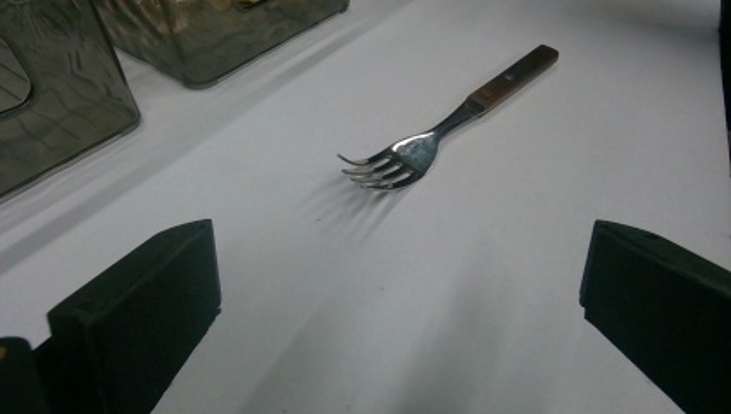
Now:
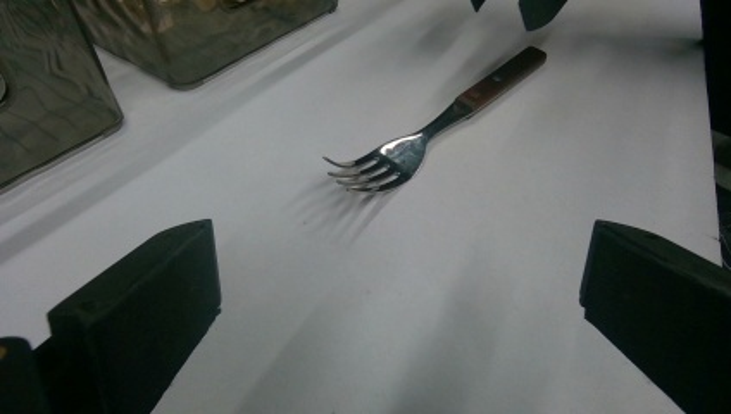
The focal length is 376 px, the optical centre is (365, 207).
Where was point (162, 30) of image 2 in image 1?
[178, 30]
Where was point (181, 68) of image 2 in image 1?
[196, 67]
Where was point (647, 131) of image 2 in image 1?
[661, 130]
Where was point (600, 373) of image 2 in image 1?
[614, 371]
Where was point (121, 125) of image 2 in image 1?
[138, 123]
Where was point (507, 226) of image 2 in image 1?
[520, 224]
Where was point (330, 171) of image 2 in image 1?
[344, 169]
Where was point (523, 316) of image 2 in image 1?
[536, 314]
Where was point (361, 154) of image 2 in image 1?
[373, 152]
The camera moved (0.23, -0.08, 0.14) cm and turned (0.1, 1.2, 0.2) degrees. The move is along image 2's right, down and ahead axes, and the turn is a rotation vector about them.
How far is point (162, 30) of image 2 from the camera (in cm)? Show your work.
Same point in image 1: (178, 30)
Lens distortion: small
With the camera's turn undone = (178, 30) rotated by (-0.1, -1.2, -0.2) degrees = (168, 30)
Parallax in x = 168 - 162 = 6 px, too small to triangulate
Estimated depth ≈ 17.7 cm
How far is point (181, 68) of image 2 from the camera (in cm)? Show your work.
Same point in image 1: (196, 67)
Lens distortion: small
With the camera's turn undone = (196, 67) rotated by (-0.1, -1.2, -0.2) degrees = (186, 67)
Parallax in x = 186 - 181 = 5 px, too small to triangulate
Estimated depth ≈ 19.3 cm
